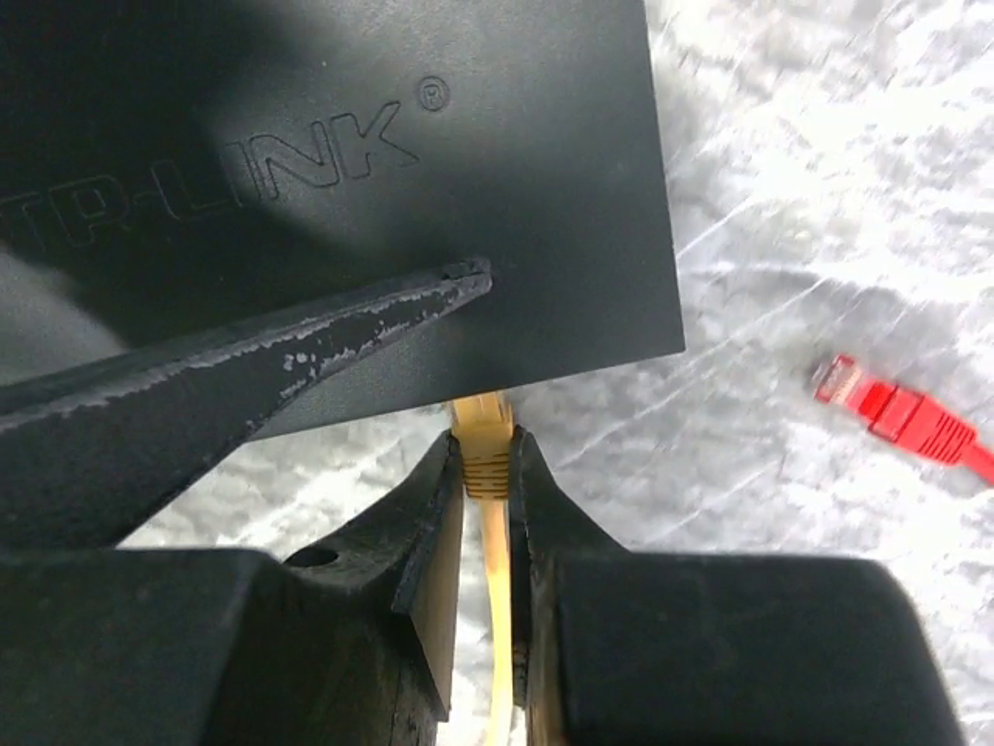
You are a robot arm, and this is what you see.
Which word wrongly describes where the loose red plug near (889, 407) is relative to the yellow plug near (483, 432), right or left?
left
After a left-right flip of the image, is the loose red plug near (889, 407) to the left or right of the yellow plug near (483, 432)?
left
